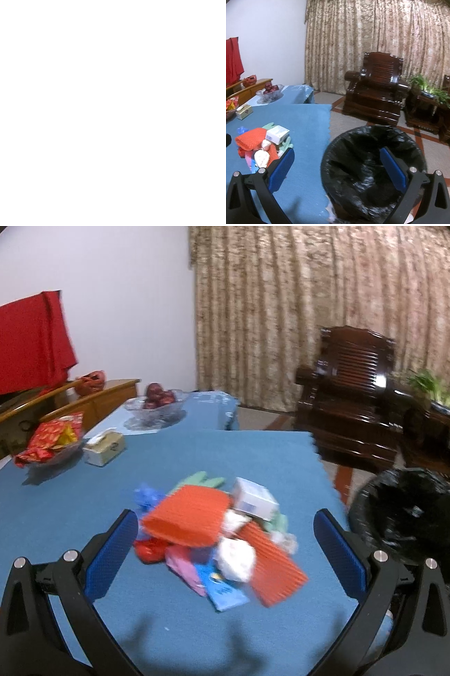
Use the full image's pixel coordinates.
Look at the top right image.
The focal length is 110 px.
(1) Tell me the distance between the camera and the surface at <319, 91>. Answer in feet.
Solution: 8.4 ft.
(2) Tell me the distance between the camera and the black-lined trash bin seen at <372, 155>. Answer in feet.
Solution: 1.4 ft.
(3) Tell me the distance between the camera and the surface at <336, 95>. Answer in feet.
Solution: 7.6 ft.
